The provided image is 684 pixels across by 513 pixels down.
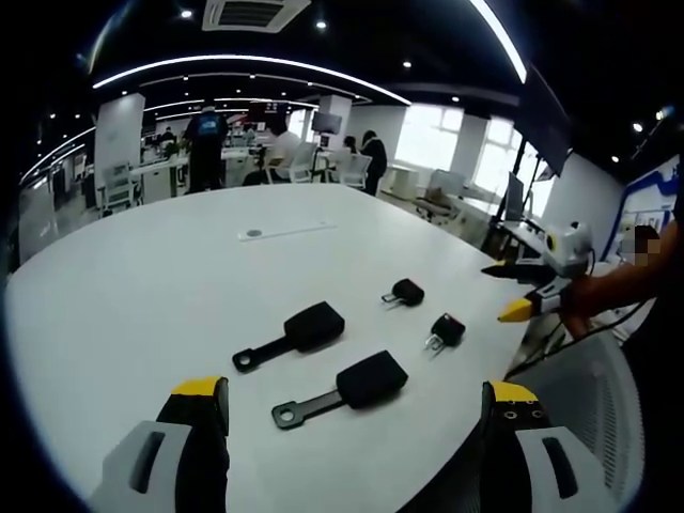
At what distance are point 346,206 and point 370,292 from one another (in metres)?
0.563

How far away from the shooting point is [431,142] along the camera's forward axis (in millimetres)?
4614

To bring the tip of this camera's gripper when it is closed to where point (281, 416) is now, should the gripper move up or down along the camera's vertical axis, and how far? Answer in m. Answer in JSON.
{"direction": "down", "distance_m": 0.089}

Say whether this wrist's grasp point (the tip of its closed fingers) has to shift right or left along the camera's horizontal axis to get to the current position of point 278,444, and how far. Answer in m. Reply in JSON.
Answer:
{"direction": "left", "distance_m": 0.077}

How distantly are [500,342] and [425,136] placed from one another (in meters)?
5.800

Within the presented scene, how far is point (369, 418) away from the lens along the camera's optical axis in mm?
215

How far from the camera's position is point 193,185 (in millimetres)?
1945

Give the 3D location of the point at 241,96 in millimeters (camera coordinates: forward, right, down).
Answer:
(4225, -3089, -4921)

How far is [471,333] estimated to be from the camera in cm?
36.5

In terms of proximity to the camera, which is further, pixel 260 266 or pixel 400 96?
pixel 400 96

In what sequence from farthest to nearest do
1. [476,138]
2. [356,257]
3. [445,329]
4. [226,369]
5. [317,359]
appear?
[476,138] > [356,257] > [445,329] > [317,359] > [226,369]

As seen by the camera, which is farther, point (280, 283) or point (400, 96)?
point (400, 96)

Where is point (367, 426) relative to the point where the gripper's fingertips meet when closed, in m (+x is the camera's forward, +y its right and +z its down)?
(0.091, 0.012, 0.108)

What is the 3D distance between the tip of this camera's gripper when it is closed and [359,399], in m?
0.124

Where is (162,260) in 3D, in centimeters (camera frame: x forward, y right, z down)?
(36.3, -41.2, -3.1)

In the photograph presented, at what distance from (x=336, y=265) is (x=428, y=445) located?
37.9 cm

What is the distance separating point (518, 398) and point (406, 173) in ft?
15.107

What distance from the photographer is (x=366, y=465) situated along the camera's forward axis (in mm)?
166

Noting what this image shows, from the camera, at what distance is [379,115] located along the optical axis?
17.708 ft

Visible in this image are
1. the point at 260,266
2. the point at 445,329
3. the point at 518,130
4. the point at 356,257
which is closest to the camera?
the point at 445,329

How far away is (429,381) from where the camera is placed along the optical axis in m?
0.271

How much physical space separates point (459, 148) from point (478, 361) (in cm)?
538.7

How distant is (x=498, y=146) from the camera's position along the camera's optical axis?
139.40 inches

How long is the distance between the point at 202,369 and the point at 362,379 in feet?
0.643

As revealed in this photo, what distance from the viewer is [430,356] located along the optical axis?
30.9cm

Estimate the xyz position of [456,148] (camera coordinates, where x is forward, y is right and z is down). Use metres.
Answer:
(4.207, 2.397, -2.905)

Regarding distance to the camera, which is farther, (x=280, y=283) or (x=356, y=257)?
(x=356, y=257)
